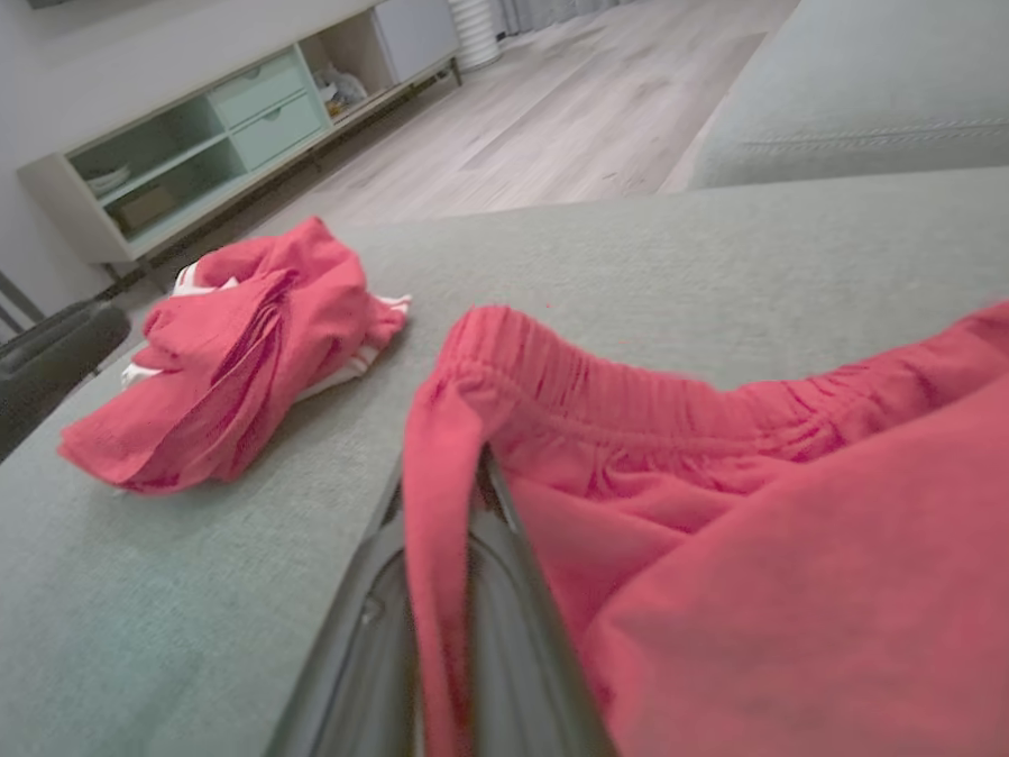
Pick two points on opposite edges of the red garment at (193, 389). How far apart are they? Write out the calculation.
True size ≈ 16.7 cm
Endpoints: (95, 475), (352, 251)
Size in the image = sqrt((352 - 95)^2 + (475 - 251)^2) = 341 px
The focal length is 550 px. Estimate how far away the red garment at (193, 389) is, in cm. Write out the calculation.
Depth = focal length * true size / size in the image = 550 * 16.7 / 341 = 26.9 cm
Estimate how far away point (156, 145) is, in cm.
194.0
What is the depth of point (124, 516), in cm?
26.9
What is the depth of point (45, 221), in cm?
181.9
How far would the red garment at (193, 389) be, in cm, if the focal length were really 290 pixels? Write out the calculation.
Depth = focal length * true size / size in the image = 290 * 16.7 / 341 = 14.2 cm
